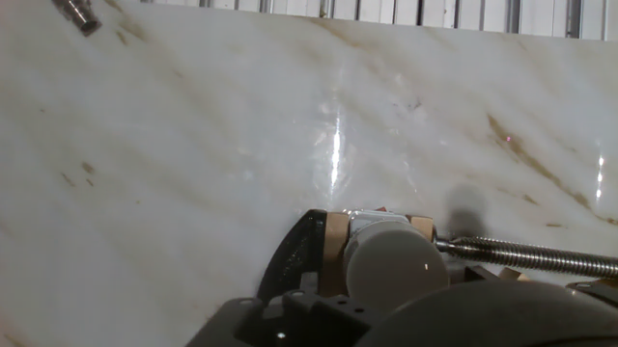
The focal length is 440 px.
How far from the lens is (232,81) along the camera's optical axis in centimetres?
32.2

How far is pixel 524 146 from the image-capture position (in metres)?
0.32

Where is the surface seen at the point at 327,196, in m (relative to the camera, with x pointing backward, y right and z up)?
(-0.316, 0.009, -0.015)

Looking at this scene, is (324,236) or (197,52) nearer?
(324,236)

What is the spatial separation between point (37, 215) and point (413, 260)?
10.53 inches

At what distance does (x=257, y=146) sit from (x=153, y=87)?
8.8 centimetres

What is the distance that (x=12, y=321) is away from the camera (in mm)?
309

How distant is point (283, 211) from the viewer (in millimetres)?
316

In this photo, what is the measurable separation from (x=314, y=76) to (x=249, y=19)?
0.06 meters

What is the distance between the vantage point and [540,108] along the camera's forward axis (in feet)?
1.05

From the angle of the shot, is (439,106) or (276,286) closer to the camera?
(276,286)

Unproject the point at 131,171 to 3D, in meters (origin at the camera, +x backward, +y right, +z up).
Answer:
(-0.316, -0.132, 0.003)

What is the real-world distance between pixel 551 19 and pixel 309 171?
8.33 inches

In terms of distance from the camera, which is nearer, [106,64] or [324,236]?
[324,236]

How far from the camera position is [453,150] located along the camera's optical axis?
0.32 meters

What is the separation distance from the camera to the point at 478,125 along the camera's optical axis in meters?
0.32

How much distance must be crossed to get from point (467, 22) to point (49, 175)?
12.78 inches

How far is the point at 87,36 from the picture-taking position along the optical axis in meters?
0.32

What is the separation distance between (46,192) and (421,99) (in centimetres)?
27.9

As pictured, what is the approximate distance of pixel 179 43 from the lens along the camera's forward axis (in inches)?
12.72

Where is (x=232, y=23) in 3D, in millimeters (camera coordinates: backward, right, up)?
(-324, -61, 113)
